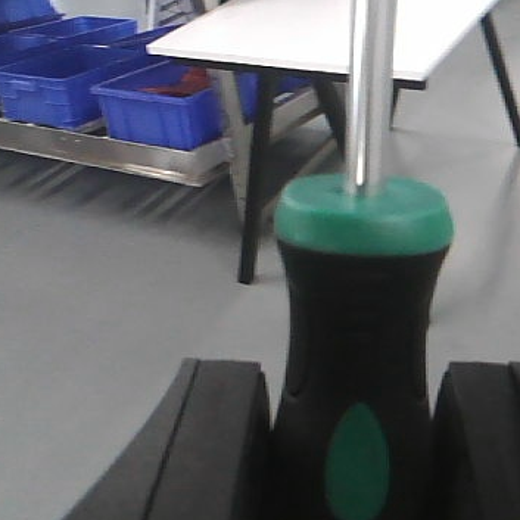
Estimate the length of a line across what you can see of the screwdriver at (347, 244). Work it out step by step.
Physical size ~ 2.4 cm
Edges: (279, 243), (447, 246)
Apparent size = sqrt((447 - 279)**2 + (246 - 243)**2) = 168 px
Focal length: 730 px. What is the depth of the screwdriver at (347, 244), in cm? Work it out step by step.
Depth = focal length * physical size / apparent size = 730 * 2.4 / 168 = 10.4 cm
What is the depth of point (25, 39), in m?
2.765
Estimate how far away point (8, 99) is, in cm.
228.0
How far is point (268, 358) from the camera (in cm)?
175.6
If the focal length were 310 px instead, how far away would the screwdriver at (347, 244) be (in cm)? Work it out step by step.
Depth = focal length * physical size / apparent size = 310 * 2.4 / 168 = 4.4 cm
